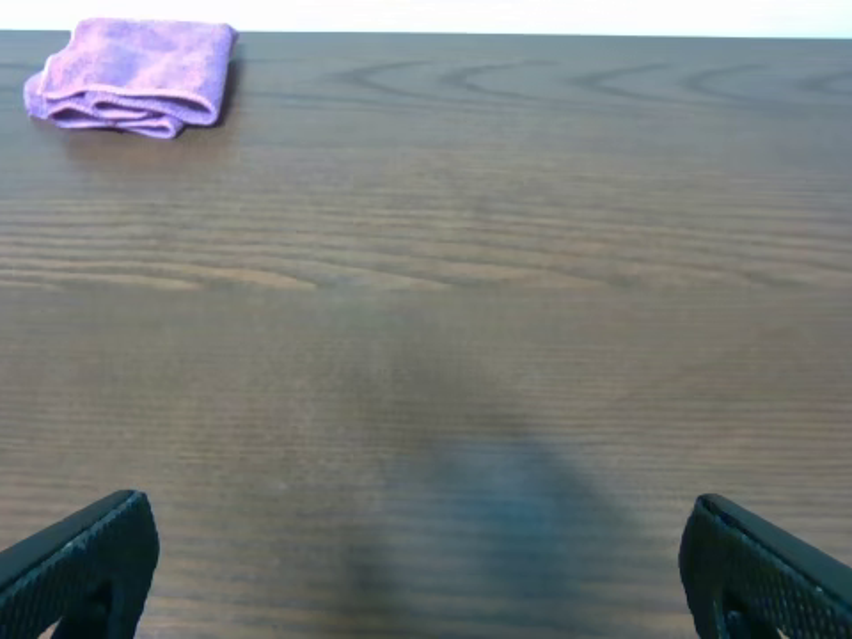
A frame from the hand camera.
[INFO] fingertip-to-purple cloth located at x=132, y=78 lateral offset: 19.9 cm left
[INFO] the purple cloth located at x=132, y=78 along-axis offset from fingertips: 36.5 cm
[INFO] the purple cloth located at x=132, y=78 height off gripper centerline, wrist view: 4.8 cm up
